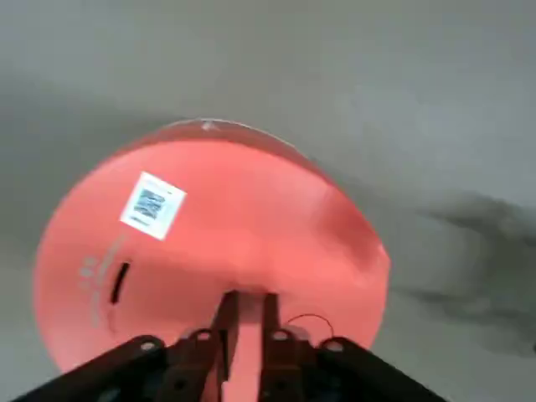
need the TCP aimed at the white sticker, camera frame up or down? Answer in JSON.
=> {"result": "up"}
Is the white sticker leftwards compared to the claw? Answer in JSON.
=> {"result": true}
